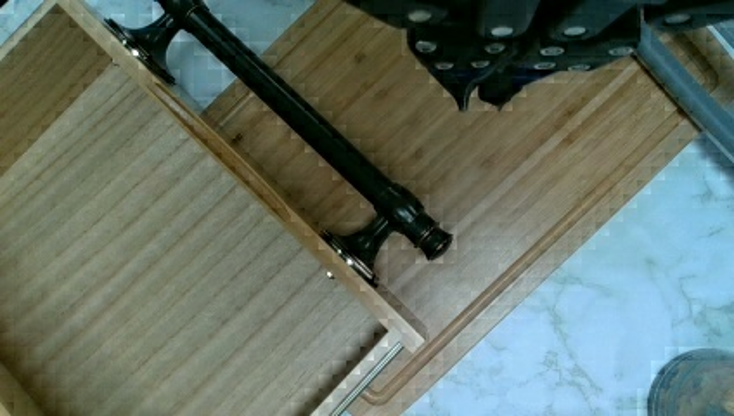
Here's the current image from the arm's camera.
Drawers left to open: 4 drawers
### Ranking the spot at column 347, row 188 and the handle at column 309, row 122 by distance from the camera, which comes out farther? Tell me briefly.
The spot at column 347, row 188, by depth.

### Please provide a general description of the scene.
The photo looks down on a wooden, open-topped compartment with a dark fitting attached to its side. Beside it lies a flat wooden surface with a groove near its edge, resting on a pale, marble-patterned surface. Dark mechanical parts are visible at the top of the view, and part of a round object appears in the lower right corner.

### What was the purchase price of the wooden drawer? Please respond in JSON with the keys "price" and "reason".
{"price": null, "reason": "The purchase price cannot be determined from the photo."}

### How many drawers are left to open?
There are 4 drawers left to open.

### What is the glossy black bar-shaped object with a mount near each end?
It is a handle.

